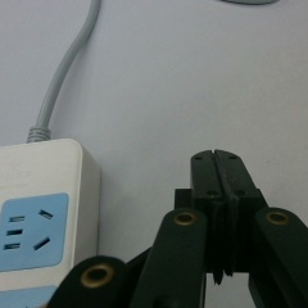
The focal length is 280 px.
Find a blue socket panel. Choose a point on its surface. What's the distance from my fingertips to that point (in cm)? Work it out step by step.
Where the fingertips would meet: at (215, 172), depth: about 11.4 cm
Blue socket panel: at (30, 233), depth: about 13.2 cm
Forward = object depth - fingertip depth = 13.2 - 11.4 = 1.8 cm
Right of the fingertips: about -8.6 cm
Down from the fingertips: about 3.0 cm
Straight-line distance = sqrt(forward^2 + right^2 + down^2) = sqrt(1.8^2 + (-8.6)^2 + 3.0^2) = 9.3 cm
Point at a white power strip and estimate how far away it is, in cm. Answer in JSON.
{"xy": [21, 193], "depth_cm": 14.2}
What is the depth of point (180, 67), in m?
0.215
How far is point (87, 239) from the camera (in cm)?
14.1
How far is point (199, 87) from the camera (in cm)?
20.4
